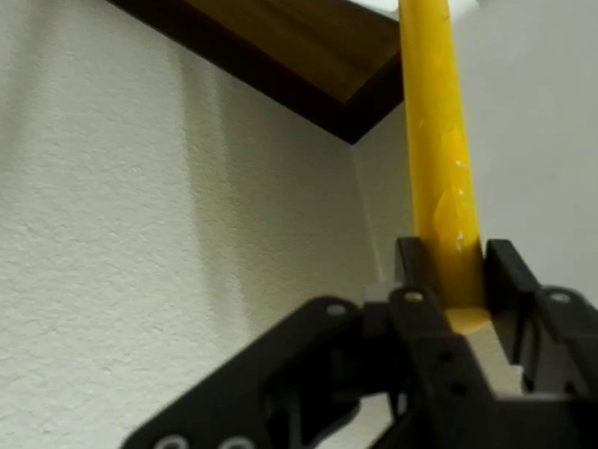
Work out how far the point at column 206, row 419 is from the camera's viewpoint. Around 0.090 metres.
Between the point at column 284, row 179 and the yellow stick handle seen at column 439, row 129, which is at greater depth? It would be the point at column 284, row 179.
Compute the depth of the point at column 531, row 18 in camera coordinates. Estimated at 0.382 metres.
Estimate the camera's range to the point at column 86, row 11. Maybe 0.737 metres.
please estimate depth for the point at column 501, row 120 Somewhere near 0.374 metres.
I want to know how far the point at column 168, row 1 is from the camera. It's 0.842 metres away.
